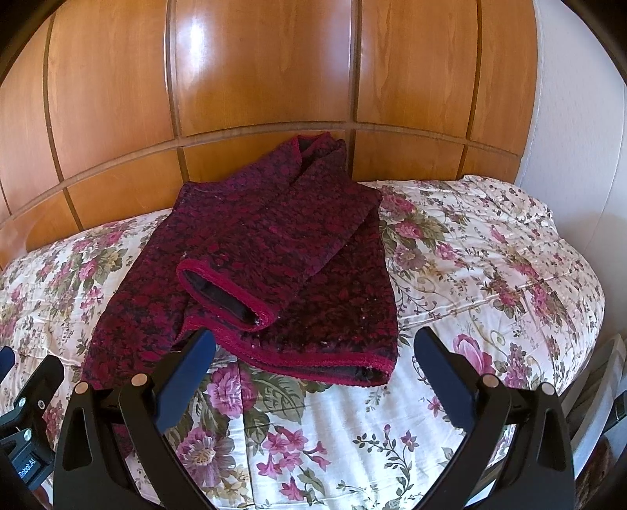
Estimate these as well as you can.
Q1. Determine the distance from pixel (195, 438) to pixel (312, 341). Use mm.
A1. 160mm

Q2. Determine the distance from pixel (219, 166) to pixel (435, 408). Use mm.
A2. 611mm

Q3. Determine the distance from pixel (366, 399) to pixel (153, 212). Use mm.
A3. 598mm

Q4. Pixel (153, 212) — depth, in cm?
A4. 49.8cm

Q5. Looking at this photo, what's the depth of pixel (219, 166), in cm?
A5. 51.2cm

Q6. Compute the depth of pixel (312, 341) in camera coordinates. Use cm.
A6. 20.7cm

